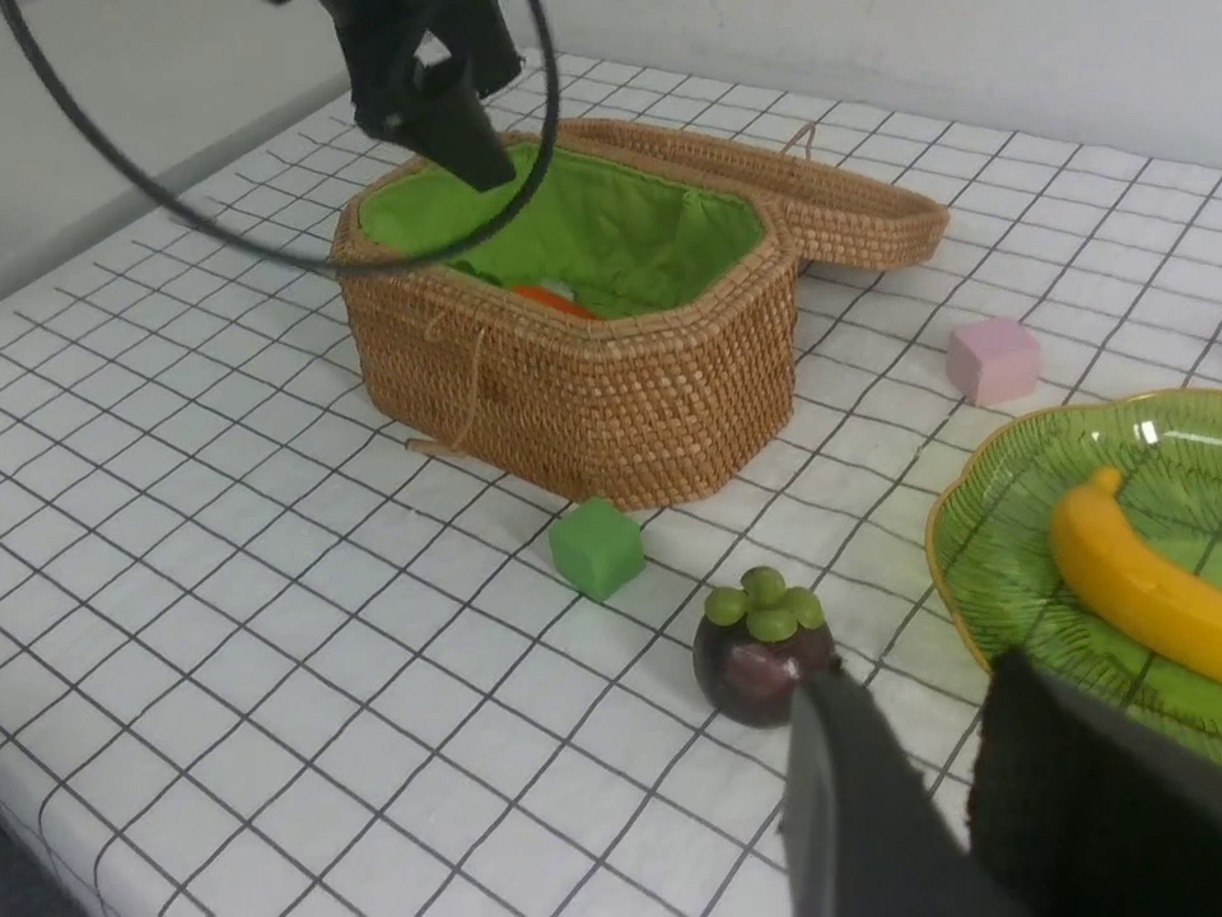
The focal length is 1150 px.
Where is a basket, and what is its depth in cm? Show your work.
Location: (625, 409)
Edges: (418, 271), (793, 380)
Span in the image = √((793 - 418)² + (380 - 271)²) = 391 px
True span ≈ 21.9 cm
Distance from the camera = focal length × true span / span in the image = 1150 × 21.9 / 391 = 64.4 cm
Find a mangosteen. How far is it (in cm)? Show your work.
Location: (766, 647)
Edges: (709, 701), (809, 591)
Span in the image = √((809 - 709)² + (701 - 591)²) = 149 px
True span ≈ 6.7 cm
Distance from the camera = focal length × true span / span in the image = 1150 × 6.7 / 149 = 51.7 cm
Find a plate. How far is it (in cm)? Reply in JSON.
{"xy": [1179, 437], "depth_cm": 58.6}
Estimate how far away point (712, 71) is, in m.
1.059
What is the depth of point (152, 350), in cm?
87.7
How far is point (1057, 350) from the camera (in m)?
0.688
